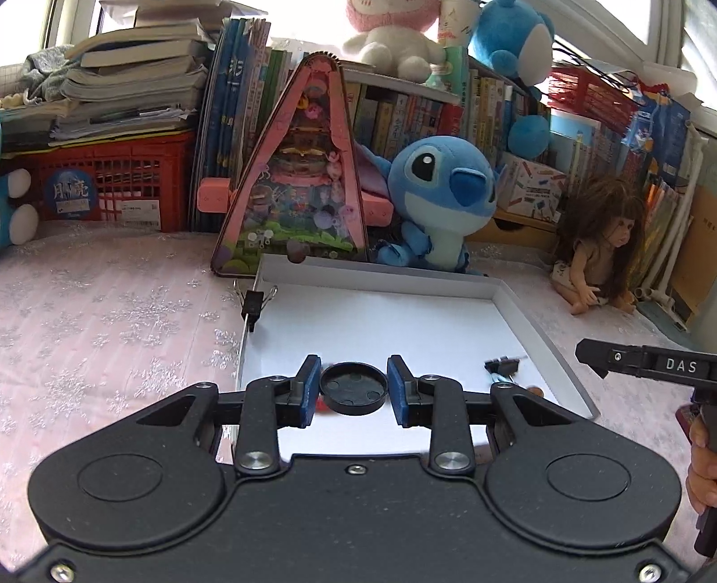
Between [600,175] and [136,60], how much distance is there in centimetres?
68.4

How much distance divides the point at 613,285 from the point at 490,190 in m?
0.351

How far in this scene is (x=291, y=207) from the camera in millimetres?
344

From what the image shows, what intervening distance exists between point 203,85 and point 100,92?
13.8 centimetres

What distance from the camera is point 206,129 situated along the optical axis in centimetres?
35.9

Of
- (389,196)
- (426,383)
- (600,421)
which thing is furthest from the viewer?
(389,196)

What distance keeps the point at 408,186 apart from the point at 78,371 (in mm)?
375

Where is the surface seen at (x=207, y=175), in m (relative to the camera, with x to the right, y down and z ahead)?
(-0.193, -0.138, 0.387)

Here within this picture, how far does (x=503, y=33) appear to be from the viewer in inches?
15.30

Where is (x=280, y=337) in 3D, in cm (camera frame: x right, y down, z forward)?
(-6.7, 4.8, 28.4)

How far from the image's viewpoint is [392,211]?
15.44 inches

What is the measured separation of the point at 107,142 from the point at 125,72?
3.58 inches

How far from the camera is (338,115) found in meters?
0.285

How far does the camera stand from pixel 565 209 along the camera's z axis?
51.2 centimetres

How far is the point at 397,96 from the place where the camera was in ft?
1.375

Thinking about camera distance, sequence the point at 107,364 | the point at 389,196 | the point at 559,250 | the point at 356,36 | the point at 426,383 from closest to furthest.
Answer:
the point at 426,383
the point at 107,364
the point at 389,196
the point at 356,36
the point at 559,250

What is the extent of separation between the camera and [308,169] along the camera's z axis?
0.330 meters

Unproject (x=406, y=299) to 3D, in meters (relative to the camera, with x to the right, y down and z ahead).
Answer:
(0.056, 0.019, 0.377)

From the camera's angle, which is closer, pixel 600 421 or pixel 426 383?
pixel 426 383

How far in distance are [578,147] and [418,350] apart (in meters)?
0.491

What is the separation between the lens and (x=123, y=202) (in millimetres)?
357

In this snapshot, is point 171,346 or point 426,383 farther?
point 171,346

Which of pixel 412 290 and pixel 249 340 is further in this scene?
pixel 412 290
